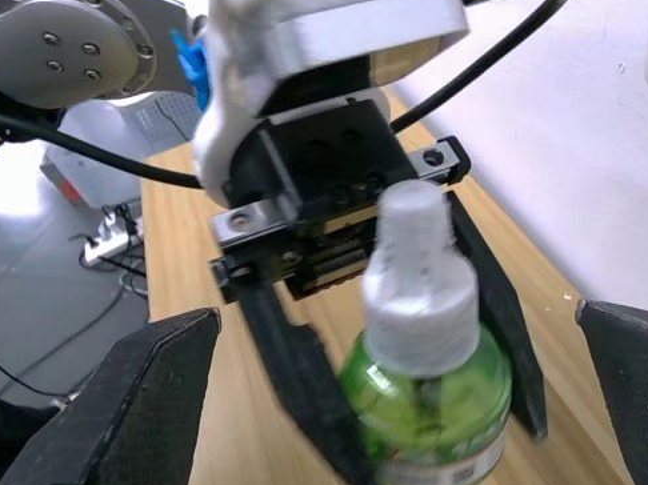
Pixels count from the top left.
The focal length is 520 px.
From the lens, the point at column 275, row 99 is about 0.103 metres away.
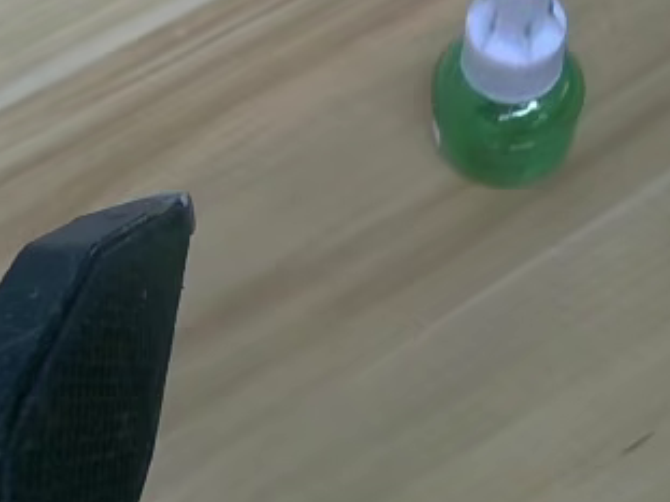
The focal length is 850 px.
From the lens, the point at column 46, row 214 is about 0.274 metres away.
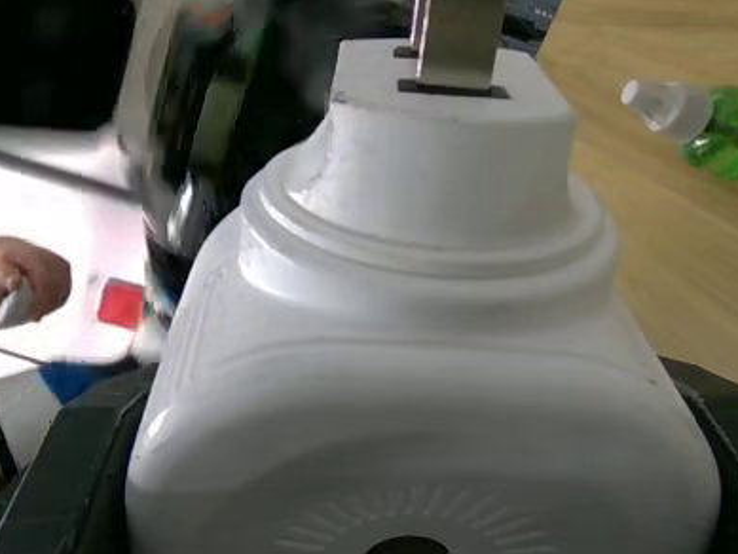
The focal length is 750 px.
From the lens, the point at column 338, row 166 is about 0.068 metres away.
